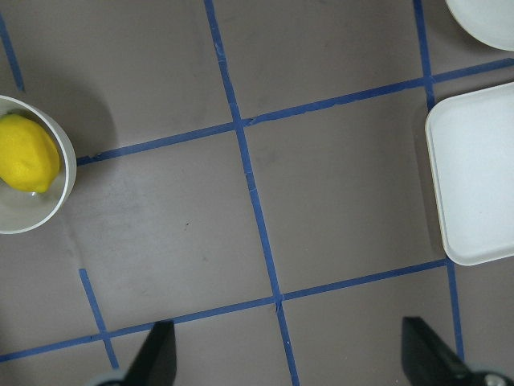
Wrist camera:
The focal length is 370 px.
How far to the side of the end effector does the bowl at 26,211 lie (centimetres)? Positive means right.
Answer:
-29.6
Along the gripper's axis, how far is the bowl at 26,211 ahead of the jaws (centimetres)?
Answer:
29.3
